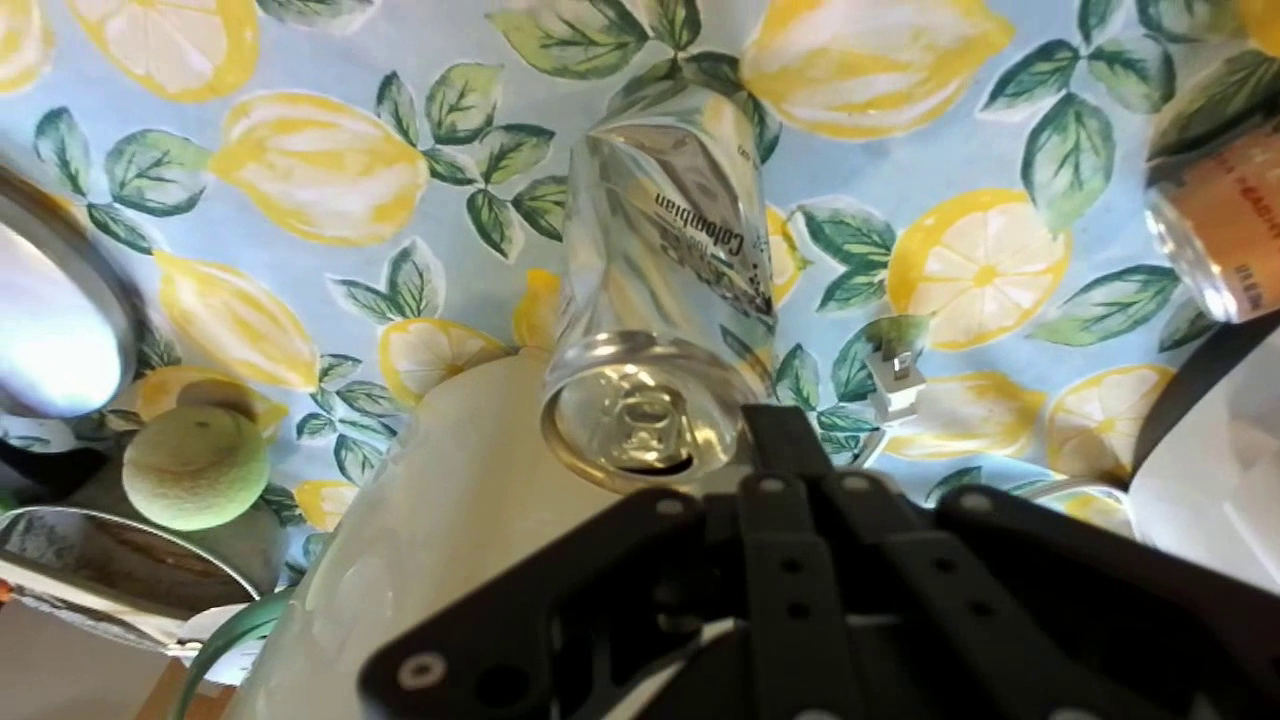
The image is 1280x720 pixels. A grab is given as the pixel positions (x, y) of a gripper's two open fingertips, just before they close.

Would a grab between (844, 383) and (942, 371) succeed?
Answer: Yes

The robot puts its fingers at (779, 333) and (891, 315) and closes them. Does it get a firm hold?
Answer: No

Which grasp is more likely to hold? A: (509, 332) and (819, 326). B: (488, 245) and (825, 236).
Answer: A

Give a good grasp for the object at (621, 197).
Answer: [[519, 345], [811, 333]]

